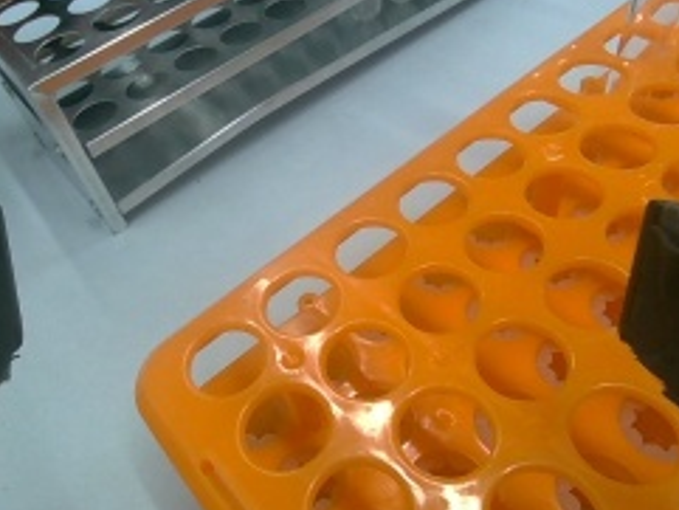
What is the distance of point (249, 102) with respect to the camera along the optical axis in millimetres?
256

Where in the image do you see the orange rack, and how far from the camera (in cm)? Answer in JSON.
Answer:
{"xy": [578, 257], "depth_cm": 14.4}

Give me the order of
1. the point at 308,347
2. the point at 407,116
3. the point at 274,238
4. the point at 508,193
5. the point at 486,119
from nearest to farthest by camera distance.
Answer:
1. the point at 308,347
2. the point at 508,193
3. the point at 486,119
4. the point at 274,238
5. the point at 407,116

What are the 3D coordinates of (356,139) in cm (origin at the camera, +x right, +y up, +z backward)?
(0.7, 4.9, -26.1)

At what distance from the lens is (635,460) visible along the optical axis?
11.8 cm

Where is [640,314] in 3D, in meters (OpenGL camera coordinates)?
(0.039, -0.008, -0.085)

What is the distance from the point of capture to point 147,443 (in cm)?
18.1

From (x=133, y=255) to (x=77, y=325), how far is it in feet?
0.12

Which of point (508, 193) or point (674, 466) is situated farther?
point (508, 193)

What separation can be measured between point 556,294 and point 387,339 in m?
0.04

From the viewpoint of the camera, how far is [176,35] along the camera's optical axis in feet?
0.83

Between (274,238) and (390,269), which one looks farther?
(274,238)

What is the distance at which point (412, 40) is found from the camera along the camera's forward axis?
302 mm

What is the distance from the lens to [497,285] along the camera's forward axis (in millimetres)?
142

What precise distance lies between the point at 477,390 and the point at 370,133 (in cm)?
15.7

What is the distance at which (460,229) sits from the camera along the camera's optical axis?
0.15m

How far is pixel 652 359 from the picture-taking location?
0.09 m
